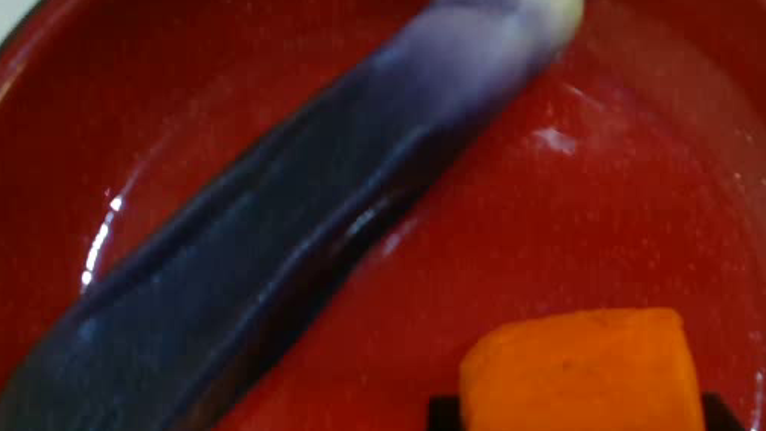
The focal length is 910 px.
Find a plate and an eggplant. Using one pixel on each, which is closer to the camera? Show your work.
Plate: at (739, 190), depth ≈ 23.8 cm
Eggplant: at (285, 251), depth ≈ 21.0 cm
Compare the depths: 21.0 < 23.8
Closer: eggplant
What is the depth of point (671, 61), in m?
0.235
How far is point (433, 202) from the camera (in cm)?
24.5
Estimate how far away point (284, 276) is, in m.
0.211
